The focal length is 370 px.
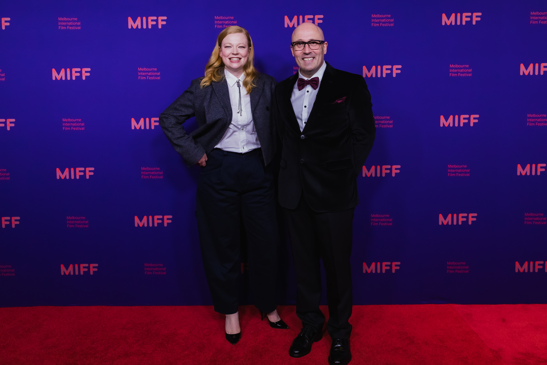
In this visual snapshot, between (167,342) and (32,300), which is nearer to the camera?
(167,342)

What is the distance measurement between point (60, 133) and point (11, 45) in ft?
2.11

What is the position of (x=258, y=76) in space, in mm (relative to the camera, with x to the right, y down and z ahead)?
(-89, -629, 2201)

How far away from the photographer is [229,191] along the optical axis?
219 centimetres

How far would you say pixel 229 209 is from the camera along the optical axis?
220 centimetres

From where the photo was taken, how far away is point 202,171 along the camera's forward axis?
7.35 ft

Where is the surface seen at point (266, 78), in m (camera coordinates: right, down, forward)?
(-0.04, -0.62, 2.22)

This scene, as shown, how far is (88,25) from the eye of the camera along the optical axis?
8.03 ft

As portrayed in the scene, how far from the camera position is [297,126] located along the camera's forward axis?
6.48 feet

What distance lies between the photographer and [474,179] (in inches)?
99.3

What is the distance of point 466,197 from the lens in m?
2.54

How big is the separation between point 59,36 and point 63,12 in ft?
0.51

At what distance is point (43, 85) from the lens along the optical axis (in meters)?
2.50

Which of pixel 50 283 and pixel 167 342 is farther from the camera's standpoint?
pixel 50 283

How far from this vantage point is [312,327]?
219 centimetres

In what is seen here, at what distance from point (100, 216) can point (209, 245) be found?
3.06 feet

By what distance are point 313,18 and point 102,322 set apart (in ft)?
7.95

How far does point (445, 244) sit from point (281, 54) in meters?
1.72

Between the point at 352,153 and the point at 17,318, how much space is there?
2466 mm

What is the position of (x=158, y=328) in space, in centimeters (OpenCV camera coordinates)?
(-73, 94, 238)
